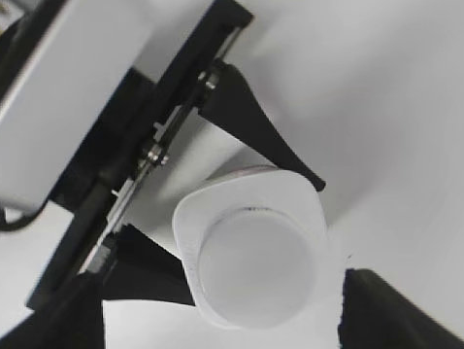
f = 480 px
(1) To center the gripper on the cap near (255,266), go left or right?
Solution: right
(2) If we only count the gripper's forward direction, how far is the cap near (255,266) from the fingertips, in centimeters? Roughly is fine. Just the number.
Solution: 3
